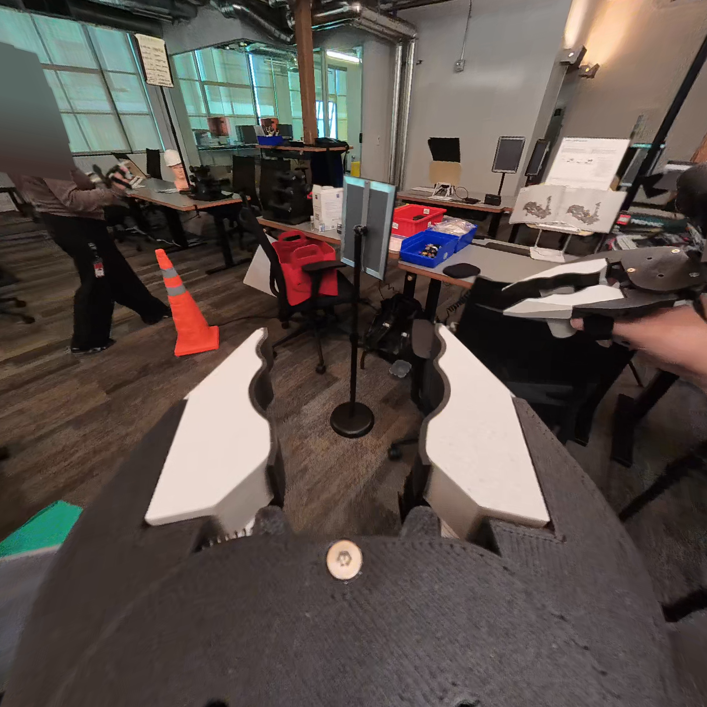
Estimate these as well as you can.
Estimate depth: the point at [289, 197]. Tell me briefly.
Close to 2.01 m.
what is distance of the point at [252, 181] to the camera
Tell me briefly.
The point at [252, 181] sits about 3.76 m away.
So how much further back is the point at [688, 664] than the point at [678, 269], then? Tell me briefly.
Roughly 0.16 m farther from the camera.
